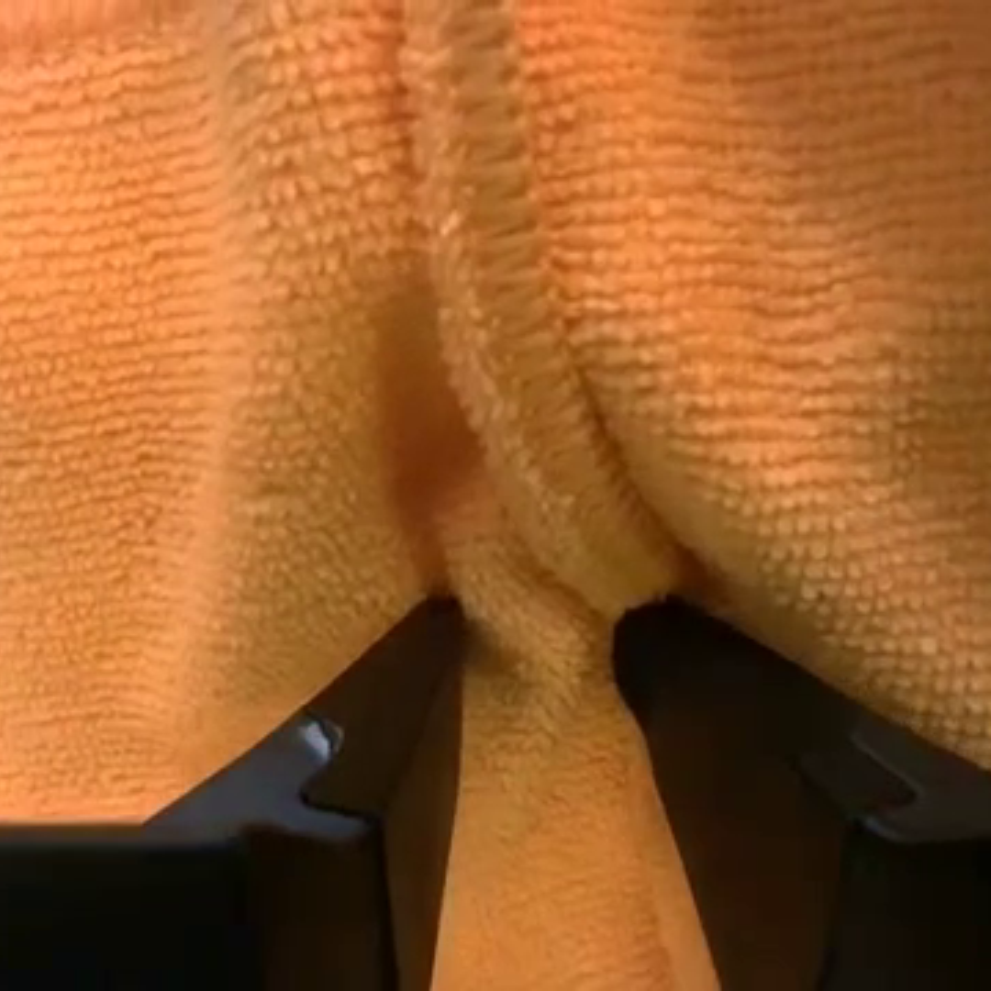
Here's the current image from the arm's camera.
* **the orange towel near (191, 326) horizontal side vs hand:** left
